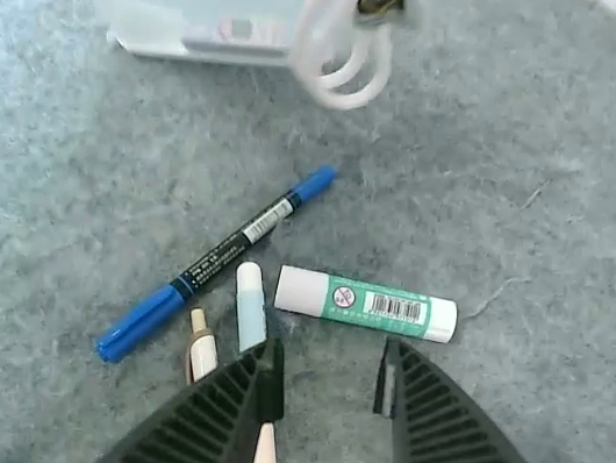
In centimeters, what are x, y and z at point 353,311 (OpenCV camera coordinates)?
(2.0, 3.5, 23.1)

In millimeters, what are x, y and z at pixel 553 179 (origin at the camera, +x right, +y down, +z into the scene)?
(133, -28, 281)

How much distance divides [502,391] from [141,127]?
215 mm

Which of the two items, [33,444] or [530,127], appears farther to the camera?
[530,127]

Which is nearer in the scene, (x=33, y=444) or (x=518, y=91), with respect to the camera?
(x=33, y=444)

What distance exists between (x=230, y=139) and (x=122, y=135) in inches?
2.09

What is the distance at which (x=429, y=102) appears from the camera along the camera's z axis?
0.293m

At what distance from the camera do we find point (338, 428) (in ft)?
0.710

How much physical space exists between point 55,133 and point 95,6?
0.084 m

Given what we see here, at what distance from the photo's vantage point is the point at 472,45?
31.4 centimetres

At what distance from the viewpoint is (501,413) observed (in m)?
0.227

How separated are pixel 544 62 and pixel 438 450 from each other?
29.1 centimetres

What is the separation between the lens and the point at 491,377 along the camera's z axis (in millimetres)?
233

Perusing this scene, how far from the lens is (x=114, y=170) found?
0.848 feet

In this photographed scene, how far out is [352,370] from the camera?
8.94 inches

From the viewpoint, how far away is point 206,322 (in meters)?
0.228

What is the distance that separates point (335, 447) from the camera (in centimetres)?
21.3

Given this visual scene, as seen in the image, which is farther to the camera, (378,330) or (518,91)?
(518,91)

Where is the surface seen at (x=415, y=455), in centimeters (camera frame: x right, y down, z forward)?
(1.8, 3.8, 8.7)

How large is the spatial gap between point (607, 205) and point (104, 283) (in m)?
0.257

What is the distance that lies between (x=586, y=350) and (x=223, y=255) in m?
0.177
